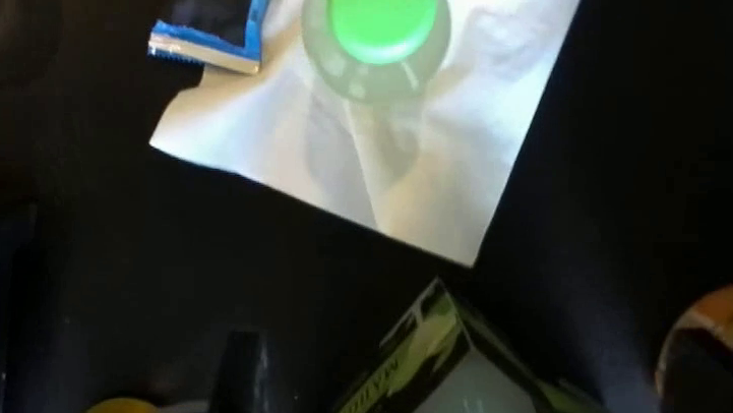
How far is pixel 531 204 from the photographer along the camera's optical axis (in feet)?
1.15

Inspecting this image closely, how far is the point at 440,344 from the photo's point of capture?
0.928 ft

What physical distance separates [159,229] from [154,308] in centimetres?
4.0

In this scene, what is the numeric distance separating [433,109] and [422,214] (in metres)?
0.05

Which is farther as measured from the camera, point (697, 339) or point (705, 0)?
point (705, 0)

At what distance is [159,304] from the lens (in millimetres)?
357

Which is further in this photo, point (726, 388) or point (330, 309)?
point (330, 309)

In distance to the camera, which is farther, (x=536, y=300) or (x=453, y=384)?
(x=536, y=300)

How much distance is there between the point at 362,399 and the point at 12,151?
20.1 centimetres

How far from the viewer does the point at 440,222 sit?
342 mm

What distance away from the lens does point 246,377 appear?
0.13 m

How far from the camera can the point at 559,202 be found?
13.83 inches

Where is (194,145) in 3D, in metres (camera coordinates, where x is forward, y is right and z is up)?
(0.326, -0.075, 0.026)

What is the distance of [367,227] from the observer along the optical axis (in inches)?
13.55

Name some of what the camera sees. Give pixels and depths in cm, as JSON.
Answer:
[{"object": "crate", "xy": [381, 393], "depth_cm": 30.4}]

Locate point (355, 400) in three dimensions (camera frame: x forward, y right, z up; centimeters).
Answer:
(32.7, -0.5, -8.7)

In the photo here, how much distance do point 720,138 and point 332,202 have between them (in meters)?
0.18

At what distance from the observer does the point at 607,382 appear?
363 millimetres
